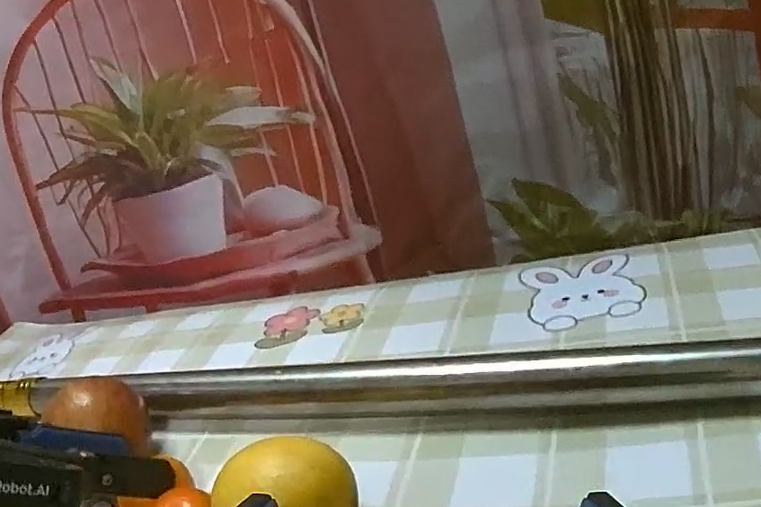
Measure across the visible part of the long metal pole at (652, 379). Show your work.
Actual size ~ 2.6 cm
Edges: (651, 345), (654, 404)
Size in the image = sqrt((654 - 651)**2 + (404 - 345)**2) = 59 px
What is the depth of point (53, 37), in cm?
58.2
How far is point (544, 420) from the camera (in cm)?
30.8
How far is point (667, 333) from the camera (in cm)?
34.1
